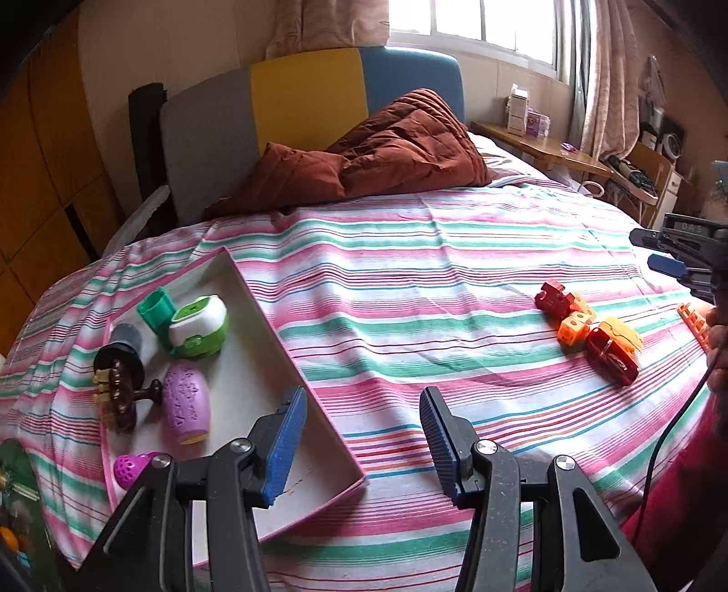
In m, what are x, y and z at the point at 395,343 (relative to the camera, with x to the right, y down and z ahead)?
(0.029, 0.022, 0.235)

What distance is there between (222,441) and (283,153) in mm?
387

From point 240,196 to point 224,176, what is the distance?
1.952 feet

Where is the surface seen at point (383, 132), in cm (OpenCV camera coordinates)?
(4.7, -39.2, 49.7)

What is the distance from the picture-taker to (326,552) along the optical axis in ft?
0.416

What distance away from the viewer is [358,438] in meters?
0.179

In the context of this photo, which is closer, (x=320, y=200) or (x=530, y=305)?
(x=530, y=305)

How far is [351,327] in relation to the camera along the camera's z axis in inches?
9.36

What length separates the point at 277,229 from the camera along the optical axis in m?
0.389

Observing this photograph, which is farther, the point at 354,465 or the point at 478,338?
the point at 478,338

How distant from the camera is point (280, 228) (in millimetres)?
388

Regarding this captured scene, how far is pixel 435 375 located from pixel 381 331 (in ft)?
0.201

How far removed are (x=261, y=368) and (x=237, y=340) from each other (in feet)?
0.140

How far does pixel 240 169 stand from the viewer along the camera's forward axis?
80.5 centimetres

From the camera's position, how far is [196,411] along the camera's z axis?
0.556 ft

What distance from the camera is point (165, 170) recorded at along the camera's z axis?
74.1cm

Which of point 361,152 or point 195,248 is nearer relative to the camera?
point 195,248
